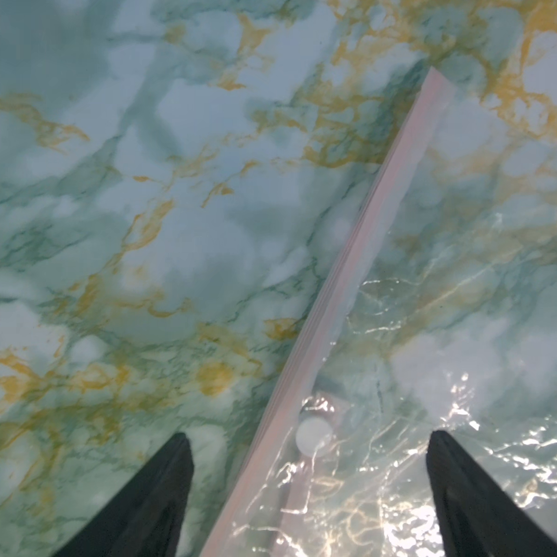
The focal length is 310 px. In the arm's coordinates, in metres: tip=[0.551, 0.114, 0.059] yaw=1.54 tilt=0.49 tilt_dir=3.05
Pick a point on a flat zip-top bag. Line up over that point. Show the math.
Flat zip-top bag: at (465, 360)
Going straight down, the gripper lands at: (299, 403)
Gap right in the picture ≈ 0.072 m
Gap up in the picture ≈ 0.016 m
Picture right, in the arm's axes = (cos(yaw), sin(yaw)) = (cos(1.54), sin(1.54)) = (0.031, 1.000)
Picture up, in the arm's axes = (-sin(yaw), cos(yaw)) = (-1.000, 0.031)
Move = gap right × picture right + gap up × picture up = 0.072 × (0.031, 1.000) + 0.016 × (-1.000, 0.031) = (-0.014, 0.072) m
Goal = tip + move = (0.551, 0.114) + (-0.014, 0.072) = (0.537, 0.186) m
Distance to move = √((-0.014)² + 0.072²) = 0.073 m
Lined up to begin with (within 0.02 m)? 0.073 ≥ 0.02, so no
